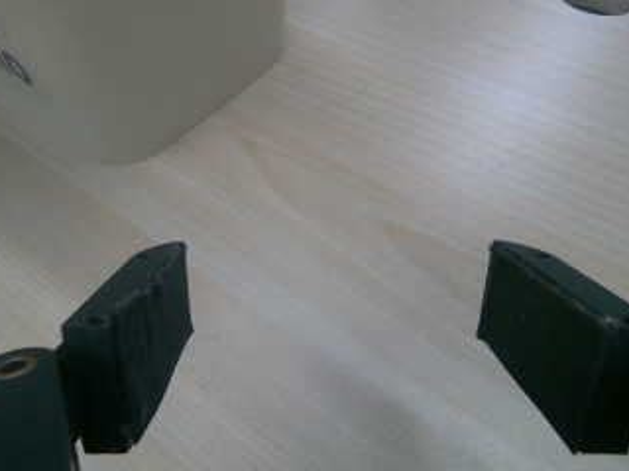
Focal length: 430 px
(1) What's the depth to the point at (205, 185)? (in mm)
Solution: About 200 mm
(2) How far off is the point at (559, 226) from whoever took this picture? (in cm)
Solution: About 19.2 cm
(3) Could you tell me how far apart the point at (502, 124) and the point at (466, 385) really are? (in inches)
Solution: About 5.6 in
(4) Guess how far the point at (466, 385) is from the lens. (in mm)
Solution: About 152 mm
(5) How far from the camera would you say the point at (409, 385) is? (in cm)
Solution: About 15.2 cm
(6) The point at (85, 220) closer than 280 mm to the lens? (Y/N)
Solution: Y
